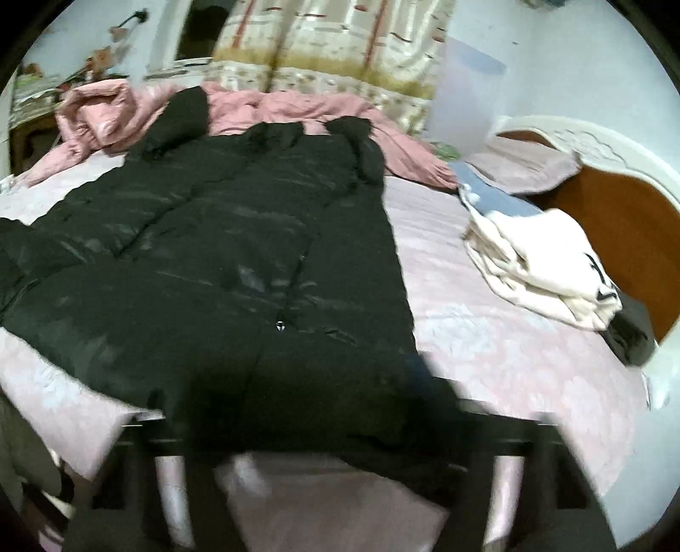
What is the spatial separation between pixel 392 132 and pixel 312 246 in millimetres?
620

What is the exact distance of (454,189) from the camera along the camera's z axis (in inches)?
27.92

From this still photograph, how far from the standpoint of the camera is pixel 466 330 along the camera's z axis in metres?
0.232

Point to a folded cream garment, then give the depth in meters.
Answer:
(548, 263), 0.280 meters

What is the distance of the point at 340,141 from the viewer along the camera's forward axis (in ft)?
1.673

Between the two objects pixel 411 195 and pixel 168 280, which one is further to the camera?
pixel 411 195

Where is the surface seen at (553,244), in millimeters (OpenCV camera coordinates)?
(356, -70, 324)

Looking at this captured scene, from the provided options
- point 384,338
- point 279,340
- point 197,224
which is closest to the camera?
point 279,340

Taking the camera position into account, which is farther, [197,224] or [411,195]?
[411,195]

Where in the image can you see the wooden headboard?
(616, 221)

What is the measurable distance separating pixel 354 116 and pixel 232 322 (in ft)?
2.754

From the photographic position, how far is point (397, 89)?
1.037m

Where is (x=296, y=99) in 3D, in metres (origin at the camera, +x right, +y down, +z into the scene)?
(-0.149, -0.658, 0.737)

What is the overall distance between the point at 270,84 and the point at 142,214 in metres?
1.266

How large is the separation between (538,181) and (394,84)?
2.830 ft

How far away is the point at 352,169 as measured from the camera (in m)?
0.469

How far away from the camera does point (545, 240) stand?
335 mm

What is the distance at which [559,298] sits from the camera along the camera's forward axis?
29.1cm

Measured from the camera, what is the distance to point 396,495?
111mm
